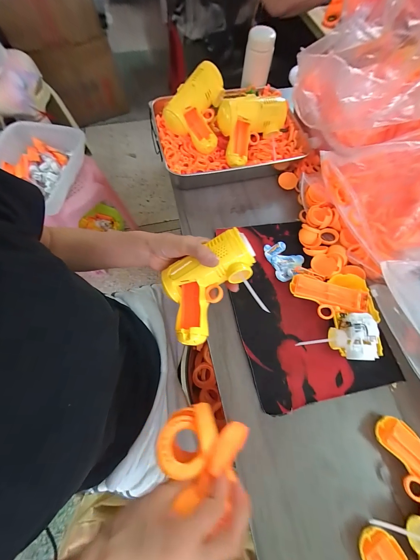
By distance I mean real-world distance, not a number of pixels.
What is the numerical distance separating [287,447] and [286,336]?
14.9 centimetres

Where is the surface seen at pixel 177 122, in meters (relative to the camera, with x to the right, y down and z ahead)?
(-0.062, -0.302, 0.427)

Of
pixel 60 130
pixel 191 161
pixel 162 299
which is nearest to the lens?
pixel 191 161

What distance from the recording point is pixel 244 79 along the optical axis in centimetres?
60.0

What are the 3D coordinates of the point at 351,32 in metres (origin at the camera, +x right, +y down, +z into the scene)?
(0.221, -0.388, 0.350)

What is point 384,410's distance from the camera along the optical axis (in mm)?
332

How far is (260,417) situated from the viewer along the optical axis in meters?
0.315

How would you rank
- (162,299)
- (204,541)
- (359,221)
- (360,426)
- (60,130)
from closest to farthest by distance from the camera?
(204,541) < (360,426) < (359,221) < (162,299) < (60,130)

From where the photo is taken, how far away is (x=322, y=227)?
432 mm

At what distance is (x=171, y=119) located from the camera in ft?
1.408

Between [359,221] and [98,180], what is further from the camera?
[98,180]

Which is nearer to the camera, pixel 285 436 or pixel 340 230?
pixel 285 436

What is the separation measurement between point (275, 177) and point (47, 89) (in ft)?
4.255

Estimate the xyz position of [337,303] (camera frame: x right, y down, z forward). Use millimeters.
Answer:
(206, 38, 361)

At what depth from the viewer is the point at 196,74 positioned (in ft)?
1.401

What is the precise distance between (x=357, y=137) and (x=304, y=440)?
0.517 meters

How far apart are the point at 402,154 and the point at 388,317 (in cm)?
26.9

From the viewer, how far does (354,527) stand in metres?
0.275

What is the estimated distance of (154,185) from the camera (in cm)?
133.9

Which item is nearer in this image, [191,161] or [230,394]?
[230,394]

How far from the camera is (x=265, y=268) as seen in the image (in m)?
0.407

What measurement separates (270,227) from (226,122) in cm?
22.2

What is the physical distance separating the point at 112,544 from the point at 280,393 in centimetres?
24.2
